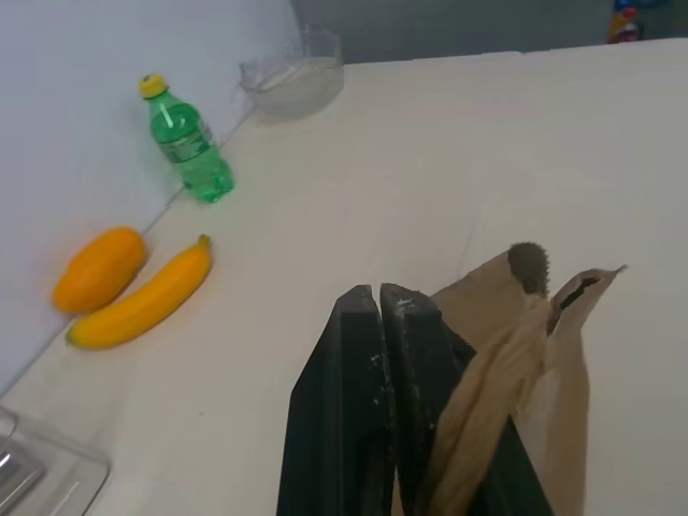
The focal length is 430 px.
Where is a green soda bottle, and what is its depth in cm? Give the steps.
Location: (183, 137)
Edges: (145, 75), (221, 197)
Apparent size = sqrt((221 - 145)^2 + (197 - 75)^2) = 144 px
Physical size: about 16.0 cm
Depth = focal length * physical size / apparent size = 430 * 16.0 / 144 = 47.8 cm
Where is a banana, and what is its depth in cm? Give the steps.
Location: (132, 316)
Edges: (79, 348), (211, 257)
Apparent size = sqrt((211 - 79)^2 + (348 - 257)^2) = 160 px
Physical size: about 15.3 cm
Depth = focal length * physical size / apparent size = 430 * 15.3 / 160 = 41.1 cm
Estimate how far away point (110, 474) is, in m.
0.338
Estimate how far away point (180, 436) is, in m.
0.342
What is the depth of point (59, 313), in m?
0.463
